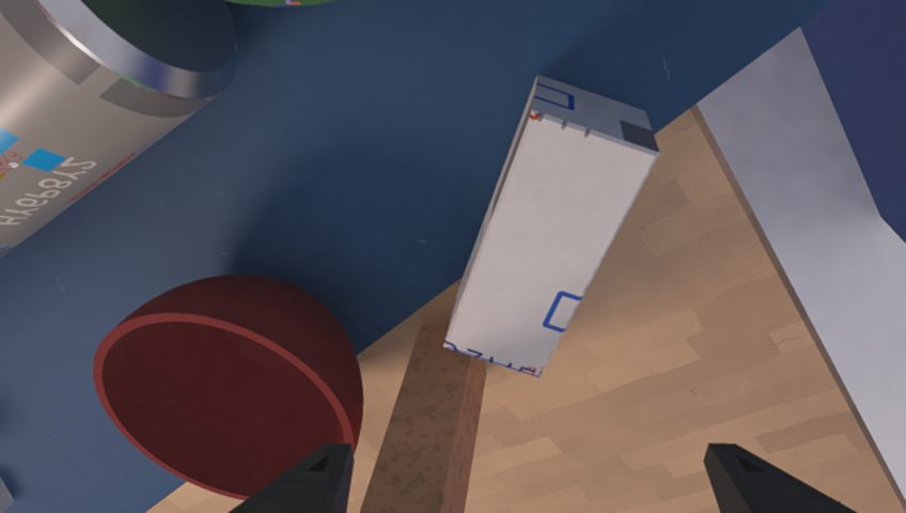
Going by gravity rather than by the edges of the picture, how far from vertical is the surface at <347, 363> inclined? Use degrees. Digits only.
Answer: 14
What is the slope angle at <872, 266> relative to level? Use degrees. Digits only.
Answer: 0
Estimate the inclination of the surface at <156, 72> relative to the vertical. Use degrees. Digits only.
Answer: 28
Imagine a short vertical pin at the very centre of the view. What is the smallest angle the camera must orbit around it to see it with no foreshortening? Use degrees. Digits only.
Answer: 56
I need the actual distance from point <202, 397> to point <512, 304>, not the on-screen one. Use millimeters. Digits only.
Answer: 128
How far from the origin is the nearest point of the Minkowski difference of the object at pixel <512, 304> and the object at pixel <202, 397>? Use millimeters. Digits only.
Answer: 30
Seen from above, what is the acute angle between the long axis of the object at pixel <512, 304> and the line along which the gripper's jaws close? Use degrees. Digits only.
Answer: 73
